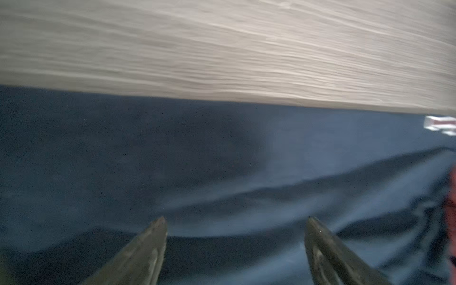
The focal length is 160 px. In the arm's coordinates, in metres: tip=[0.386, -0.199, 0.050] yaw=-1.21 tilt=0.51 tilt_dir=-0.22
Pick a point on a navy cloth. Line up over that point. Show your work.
Navy cloth: at (108, 162)
Spot straight below the gripper: (217, 205)
Gap right in the picture ~ -0.071 m
Gap up in the picture ~ 0.035 m
Picture right, in the arm's axes = (cos(yaw), sin(yaw)) = (cos(-1.21), sin(-1.21)) = (0.353, -0.936)
Picture up, in the arm's axes = (-sin(yaw), cos(yaw)) = (0.936, 0.353)
Move = gap right * picture right + gap up * picture up = -0.071 * (0.353, -0.936) + 0.035 * (0.936, 0.353) = (0.008, 0.079) m
Goal = tip + move = (0.386, -0.199) + (0.008, 0.079) = (0.394, -0.120) m
Distance to move = sqrt(0.008**2 + 0.079**2) = 0.079 m
Lined up before moving (within 0.02 m)? 0.079 >= 0.02, so no
